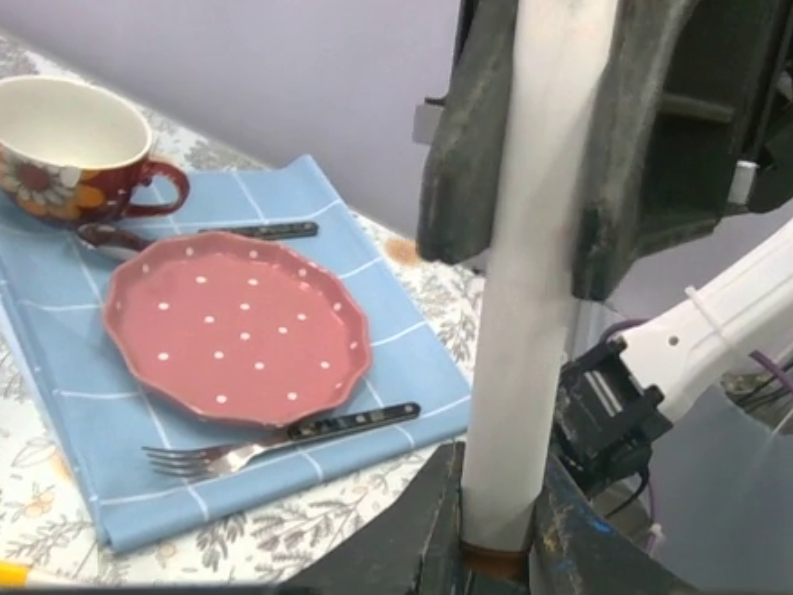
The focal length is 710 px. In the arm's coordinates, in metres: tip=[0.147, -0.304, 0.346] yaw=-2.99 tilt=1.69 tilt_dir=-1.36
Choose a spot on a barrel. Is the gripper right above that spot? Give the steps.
Barrel: at (528, 245)
Where the gripper would land: below the picture
Offset right in the picture: about -0.023 m
Offset up in the picture: about -0.018 m (measured in the arm's xy plane; from this camera angle, the point appears above the landing spot)
Picture right, in the arm's axes = (cos(yaw), sin(yaw)) = (cos(-2.99), sin(-2.99)) = (-0.989, -0.151)
Picture up, in the arm's axes = (-sin(yaw), cos(yaw)) = (0.151, -0.989)
Move = offset right * picture right + offset up * picture up = -0.023 * (-0.989, -0.151) + (-0.018) * (0.151, -0.989) = (0.020, 0.021) m
Goal = tip + move = (0.147, -0.304) + (0.020, 0.021) = (0.167, -0.283) m
Distance to move = sqrt(0.020^2 + 0.021^2) = 0.029 m
Lined up (within 0.02 m)? 0.029 >= 0.02, so no
